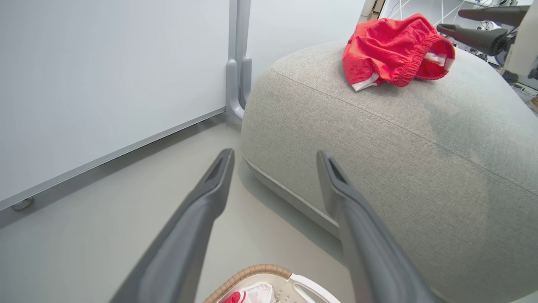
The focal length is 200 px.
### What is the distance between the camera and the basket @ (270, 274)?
277 millimetres

